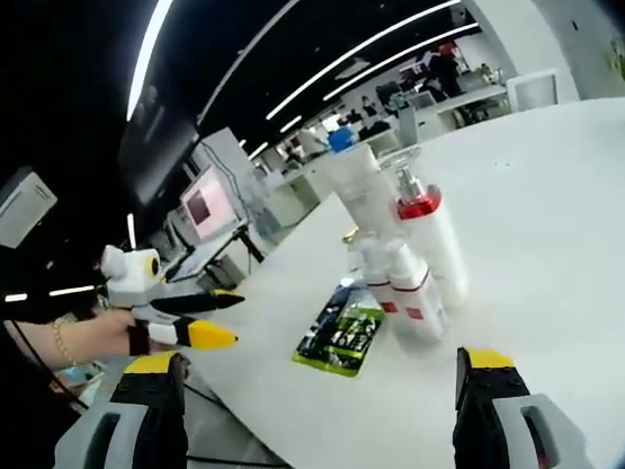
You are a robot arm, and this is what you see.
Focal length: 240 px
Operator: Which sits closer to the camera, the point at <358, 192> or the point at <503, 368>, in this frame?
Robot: The point at <503, 368>
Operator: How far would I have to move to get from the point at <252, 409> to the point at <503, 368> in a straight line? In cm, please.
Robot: ~29.6 centimeters
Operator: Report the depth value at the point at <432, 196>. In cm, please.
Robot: ~18.0 centimeters
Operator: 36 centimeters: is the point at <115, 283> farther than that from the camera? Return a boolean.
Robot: False
